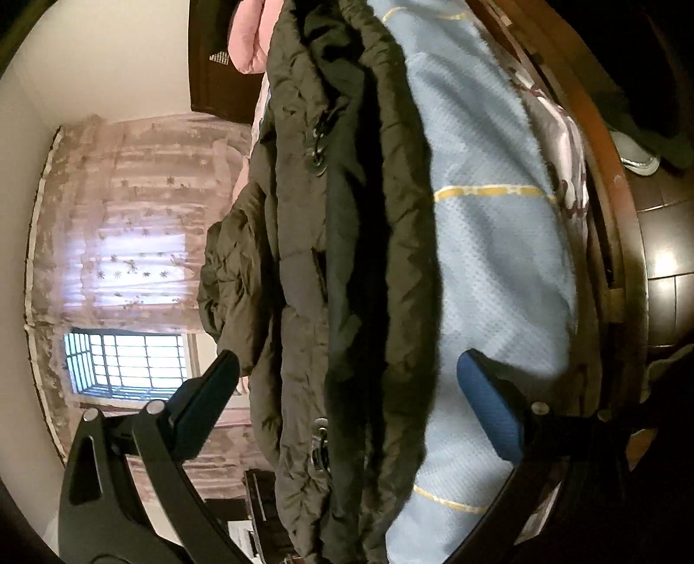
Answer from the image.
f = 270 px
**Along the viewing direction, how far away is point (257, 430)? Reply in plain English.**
The range from the camera to point (257, 430) is 33.9 centimetres.

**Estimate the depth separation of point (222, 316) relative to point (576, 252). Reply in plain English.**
Seen from the camera, point (222, 316) lies further off than point (576, 252) by about 24.4 centimetres.

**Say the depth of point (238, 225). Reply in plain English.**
The z-distance from the camera to point (238, 225) is 37.5 centimetres.

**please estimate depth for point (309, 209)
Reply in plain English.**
The distance from the camera to point (309, 209) is 18.2 centimetres.

